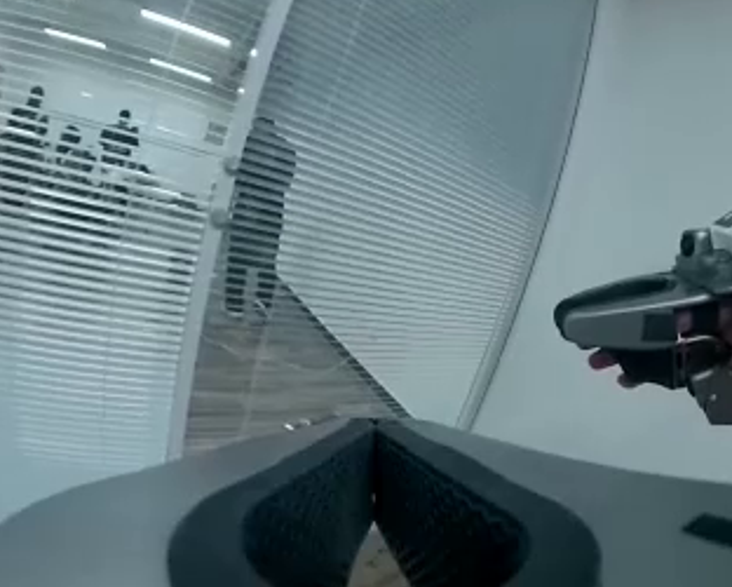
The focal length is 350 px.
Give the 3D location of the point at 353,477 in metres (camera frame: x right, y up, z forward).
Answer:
(-0.004, -0.053, 0.097)

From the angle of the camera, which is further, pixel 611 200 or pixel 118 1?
pixel 611 200

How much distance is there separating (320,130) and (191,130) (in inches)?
10.86

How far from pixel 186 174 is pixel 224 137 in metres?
0.106

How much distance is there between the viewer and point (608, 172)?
3.751 feet

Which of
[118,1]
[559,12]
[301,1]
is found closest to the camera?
[118,1]

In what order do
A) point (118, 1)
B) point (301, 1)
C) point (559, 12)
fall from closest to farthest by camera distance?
point (118, 1) < point (301, 1) < point (559, 12)

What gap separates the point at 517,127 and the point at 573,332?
103.8cm

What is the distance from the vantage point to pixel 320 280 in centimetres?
84.9

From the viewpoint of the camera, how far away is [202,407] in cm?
79.3

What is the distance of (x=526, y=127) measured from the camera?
3.437 ft

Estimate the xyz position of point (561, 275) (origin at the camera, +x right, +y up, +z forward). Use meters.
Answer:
(0.737, 0.054, 1.232)

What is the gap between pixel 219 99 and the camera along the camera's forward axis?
60.4 centimetres

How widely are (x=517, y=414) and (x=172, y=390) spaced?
1.173 meters

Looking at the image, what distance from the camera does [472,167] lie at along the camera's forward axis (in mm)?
980

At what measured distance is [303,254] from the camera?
2.646 ft

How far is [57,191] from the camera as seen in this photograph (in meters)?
0.510

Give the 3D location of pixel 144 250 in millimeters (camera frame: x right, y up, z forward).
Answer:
(-436, 77, 628)

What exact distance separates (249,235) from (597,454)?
1330 mm

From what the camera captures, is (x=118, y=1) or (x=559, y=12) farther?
(x=559, y=12)

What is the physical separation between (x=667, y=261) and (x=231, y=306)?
4.541 feet

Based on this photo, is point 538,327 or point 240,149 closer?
point 240,149

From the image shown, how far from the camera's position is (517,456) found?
8.1 cm
